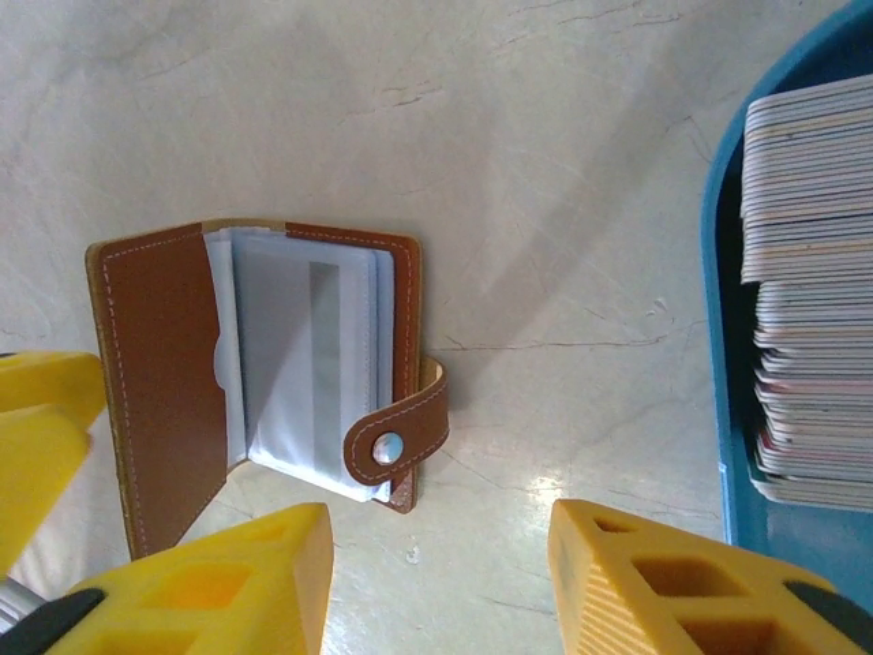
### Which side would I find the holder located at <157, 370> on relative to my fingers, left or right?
Left.

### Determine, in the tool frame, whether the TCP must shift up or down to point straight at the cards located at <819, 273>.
Up.

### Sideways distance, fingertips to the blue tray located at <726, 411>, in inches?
Right: 2.2 in.

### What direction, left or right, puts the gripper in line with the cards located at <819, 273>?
Right.

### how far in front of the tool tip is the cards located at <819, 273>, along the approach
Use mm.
9 mm.

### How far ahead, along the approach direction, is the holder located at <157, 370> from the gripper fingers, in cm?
7.6 cm.

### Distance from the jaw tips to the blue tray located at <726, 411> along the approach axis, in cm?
2.0 cm.

